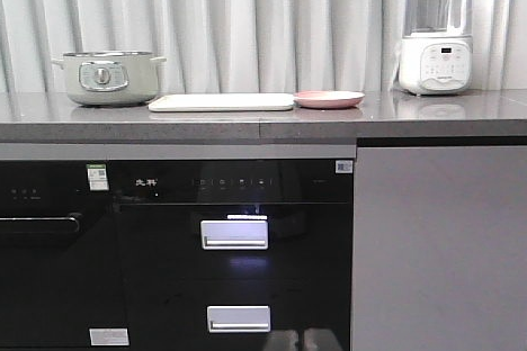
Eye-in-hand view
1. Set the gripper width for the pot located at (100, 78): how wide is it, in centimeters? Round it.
13cm.
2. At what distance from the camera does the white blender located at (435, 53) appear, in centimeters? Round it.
163cm.
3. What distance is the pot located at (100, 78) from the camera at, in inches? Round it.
57in.
